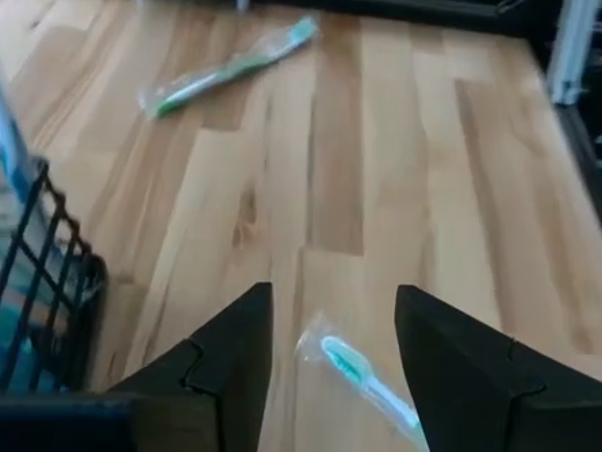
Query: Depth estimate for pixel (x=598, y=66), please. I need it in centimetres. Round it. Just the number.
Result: 50
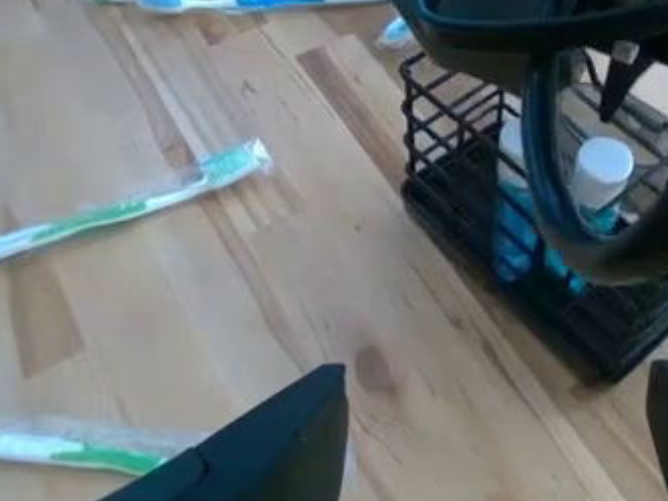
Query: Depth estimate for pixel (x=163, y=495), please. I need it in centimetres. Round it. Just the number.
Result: 7
